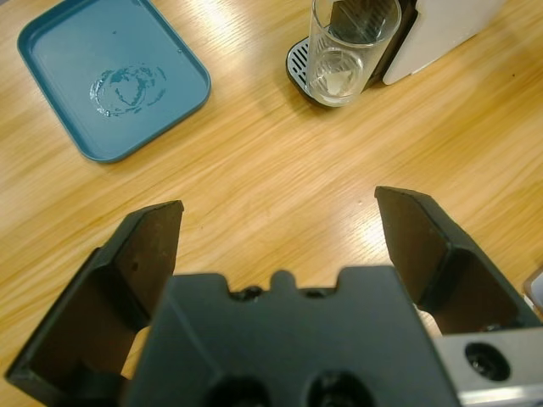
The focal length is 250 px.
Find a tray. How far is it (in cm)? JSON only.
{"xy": [120, 78], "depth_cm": 30.3}
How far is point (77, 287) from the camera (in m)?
0.065
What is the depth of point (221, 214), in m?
0.280
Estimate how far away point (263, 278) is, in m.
0.269
